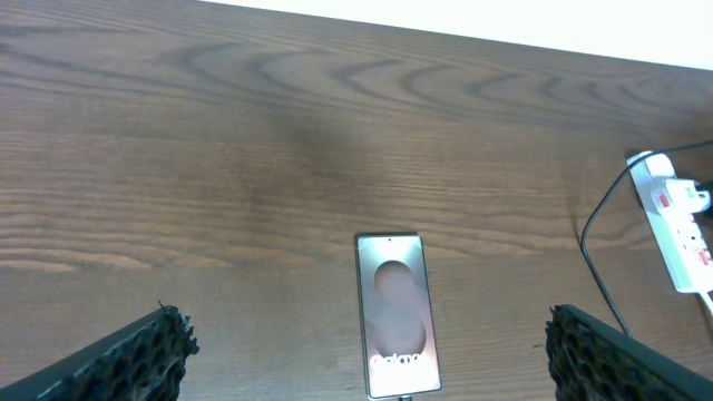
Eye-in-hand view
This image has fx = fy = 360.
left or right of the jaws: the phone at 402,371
right

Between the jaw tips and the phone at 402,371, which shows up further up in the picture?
the jaw tips

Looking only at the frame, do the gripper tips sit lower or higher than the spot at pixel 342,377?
higher

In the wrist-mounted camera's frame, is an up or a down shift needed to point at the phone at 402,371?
down

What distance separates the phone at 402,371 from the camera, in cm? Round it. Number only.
36

